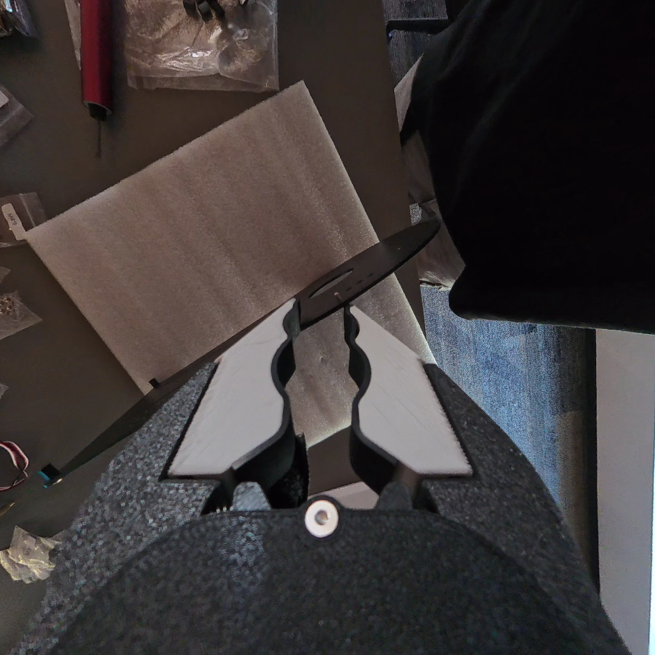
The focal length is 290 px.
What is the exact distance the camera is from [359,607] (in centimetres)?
4.1

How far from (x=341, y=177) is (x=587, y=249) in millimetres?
229

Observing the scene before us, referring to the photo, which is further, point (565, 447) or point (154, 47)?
point (565, 447)

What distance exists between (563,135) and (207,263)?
32.5 centimetres

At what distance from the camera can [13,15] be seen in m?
0.220

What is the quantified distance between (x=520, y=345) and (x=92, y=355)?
5.704 ft

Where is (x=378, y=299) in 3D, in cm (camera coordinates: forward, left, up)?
(29.3, -5.1, 2.8)

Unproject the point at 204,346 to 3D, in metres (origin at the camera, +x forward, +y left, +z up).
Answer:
(0.285, 0.122, -0.019)

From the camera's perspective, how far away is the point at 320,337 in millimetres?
293

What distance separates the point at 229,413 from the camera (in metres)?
0.076

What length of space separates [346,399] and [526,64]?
34.4 centimetres

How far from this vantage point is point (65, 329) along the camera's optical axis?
0.897ft

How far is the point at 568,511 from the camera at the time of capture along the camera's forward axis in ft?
5.593

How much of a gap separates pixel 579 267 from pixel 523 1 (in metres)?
0.237

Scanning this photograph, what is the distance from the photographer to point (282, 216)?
0.272 meters

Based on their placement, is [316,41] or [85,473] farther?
[85,473]

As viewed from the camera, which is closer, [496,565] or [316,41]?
[496,565]

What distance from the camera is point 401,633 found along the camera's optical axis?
39mm

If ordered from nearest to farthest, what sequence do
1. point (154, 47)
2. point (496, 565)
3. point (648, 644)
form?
point (496, 565)
point (154, 47)
point (648, 644)

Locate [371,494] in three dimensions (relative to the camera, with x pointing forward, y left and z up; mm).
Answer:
(334, -51, -196)

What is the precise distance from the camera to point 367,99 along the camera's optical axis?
0.870 ft

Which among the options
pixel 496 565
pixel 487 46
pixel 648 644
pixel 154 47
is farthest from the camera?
pixel 648 644

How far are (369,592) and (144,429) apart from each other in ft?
0.203
